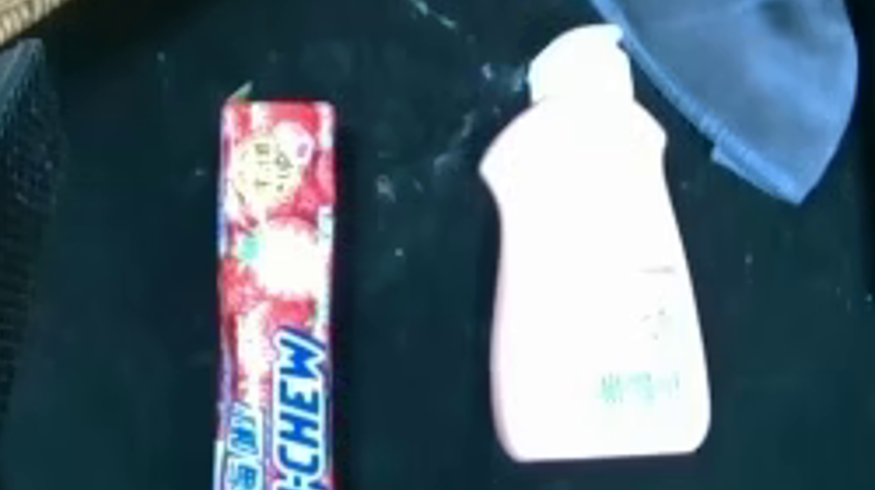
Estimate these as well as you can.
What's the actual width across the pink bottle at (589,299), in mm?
Something like 47mm.
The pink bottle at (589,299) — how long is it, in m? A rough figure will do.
About 0.11m, I think.
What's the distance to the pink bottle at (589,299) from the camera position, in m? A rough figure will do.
Estimated at 0.28m.
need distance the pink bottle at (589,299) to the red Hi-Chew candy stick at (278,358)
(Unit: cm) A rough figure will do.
My estimate is 8cm.
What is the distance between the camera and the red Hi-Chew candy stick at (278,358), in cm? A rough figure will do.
28cm, roughly.
